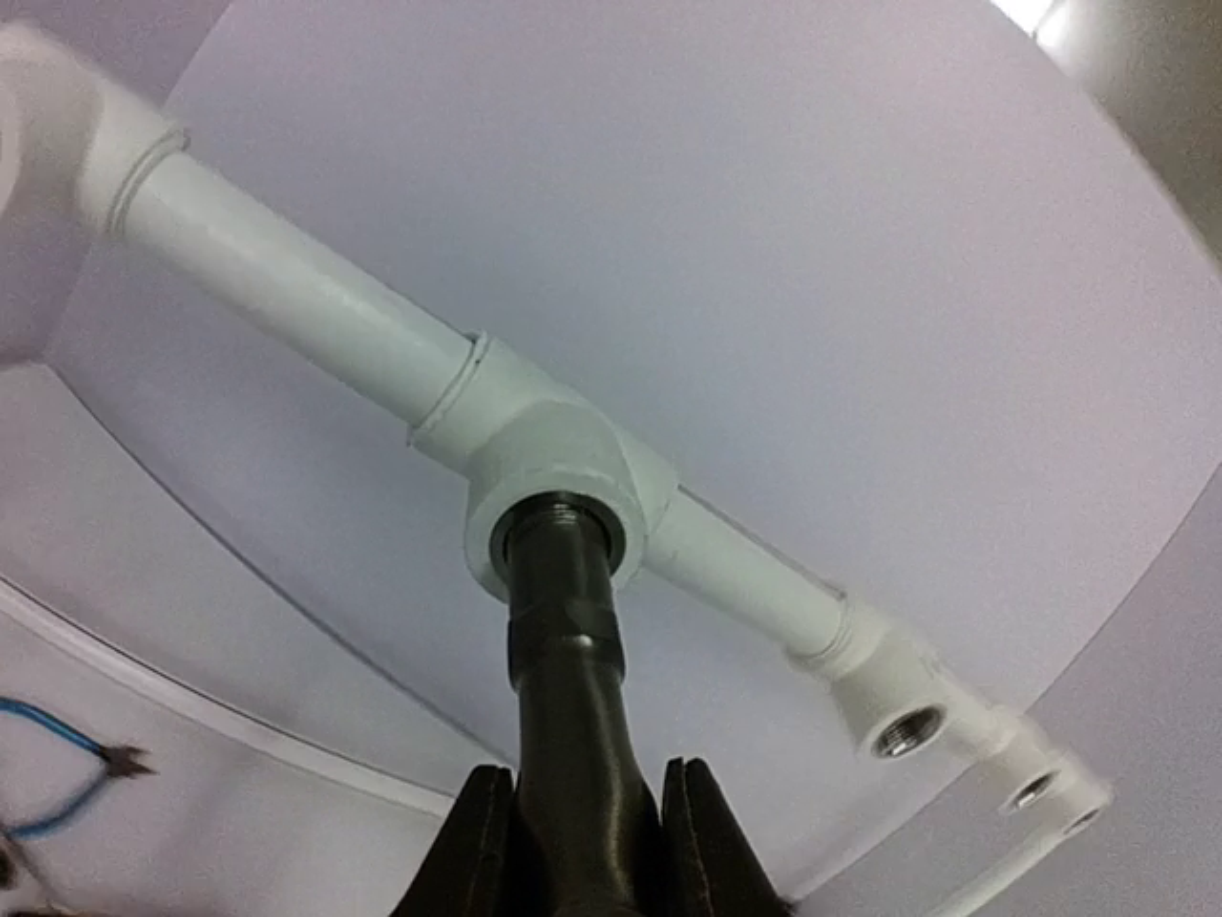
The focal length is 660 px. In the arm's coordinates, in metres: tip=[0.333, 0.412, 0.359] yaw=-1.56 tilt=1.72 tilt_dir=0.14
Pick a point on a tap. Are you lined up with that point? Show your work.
Tap: pixel (566, 650)
Spot straight below the gripper: below the picture
Gap right in the picture ≈ -0.018 m
Gap up in the picture ≈ 0.007 m
Picture right, in the arm's axes = (cos(yaw), sin(yaw)) = (cos(-1.56), sin(-1.56)) = (0.011, -1.000)
Picture up, in the arm's axes = (-sin(yaw), cos(yaw)) = (1.000, 0.011)
Move = gap right * picture right + gap up * picture up = -0.018 * (0.011, -1.000) + 0.007 * (1.000, 0.011) = (0.007, 0.018) m
Goal = tip + move = (0.333, 0.412) + (0.007, 0.018) = (0.340, 0.430) m
Length of the move = sqrt(0.007^2 + 0.018^2) = 0.019 m
Lined up (within 0.02 m)? 0.019 < 0.02, so yes
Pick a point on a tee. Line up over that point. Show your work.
Tee: pixel (545, 478)
Spot straight below the gripper: below the picture
Gap right in the picture ≈ -0.032 m
Gap up in the picture ≈ 0.042 m
Picture right, in the arm's axes = (cos(yaw), sin(yaw)) = (cos(-1.56), sin(-1.56)) = (0.011, -1.000)
Picture up, in the arm's axes = (-sin(yaw), cos(yaw)) = (1.000, 0.011)
Move = gap right * picture right + gap up * picture up = -0.032 * (0.011, -1.000) + 0.042 * (1.000, 0.011) = (0.042, 0.032) m
Goal = tip + move = (0.333, 0.412) + (0.042, 0.032) = (0.375, 0.444) m
Length of the move = sqrt(0.042^2 + 0.032^2) = 0.053 m
Lined up to begin with (within 0.02 m)? 0.053 >= 0.02, so no
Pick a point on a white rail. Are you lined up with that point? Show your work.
White rail: pixel (287, 277)
Spot straight below the gripper: below the picture
Gap right in the picture ≈ -0.104 m
Gap up in the picture ≈ 0.064 m
Picture right, in the arm's axes = (cos(yaw), sin(yaw)) = (cos(-1.56), sin(-1.56)) = (0.011, -1.000)
Picture up, in the arm's axes = (-sin(yaw), cos(yaw)) = (1.000, 0.011)
Move = gap right * picture right + gap up * picture up = -0.104 * (0.011, -1.000) + 0.064 * (1.000, 0.011) = (0.063, 0.105) m
Goal = tip + move = (0.333, 0.412) + (0.063, 0.105) = (0.396, 0.517) m
Length of the move = sqrt(0.063^2 + 0.105^2) = 0.122 m
Lined up (within 0.02 m)? 0.122 >= 0.02, so no
